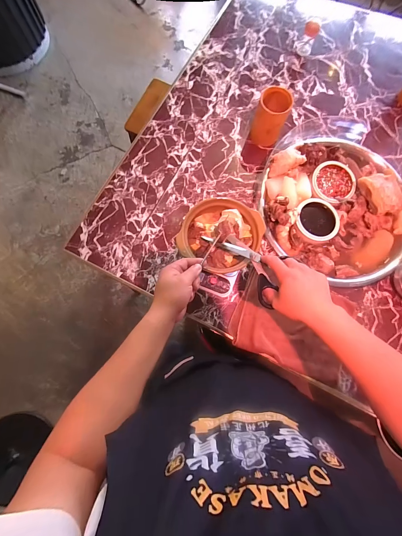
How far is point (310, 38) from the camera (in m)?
0.78
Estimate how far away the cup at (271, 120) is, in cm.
69.3
